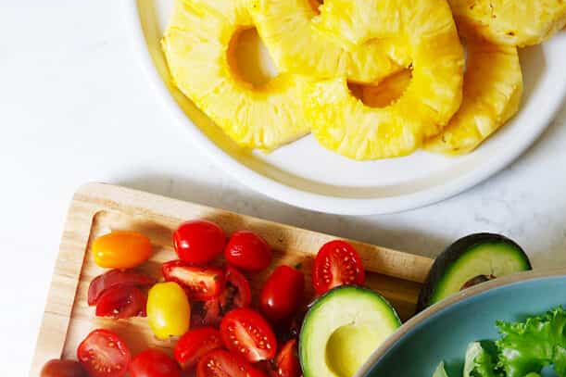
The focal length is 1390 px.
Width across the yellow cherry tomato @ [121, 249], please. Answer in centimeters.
The yellow cherry tomato @ [121, 249] is approximately 1.9 centimeters in width.
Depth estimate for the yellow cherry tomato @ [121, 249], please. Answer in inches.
The yellow cherry tomato @ [121, 249] sits 28.8 inches from the camera.
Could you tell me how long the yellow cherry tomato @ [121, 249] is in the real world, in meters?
The estimate for the length of the yellow cherry tomato @ [121, 249] is 0.031 meters.
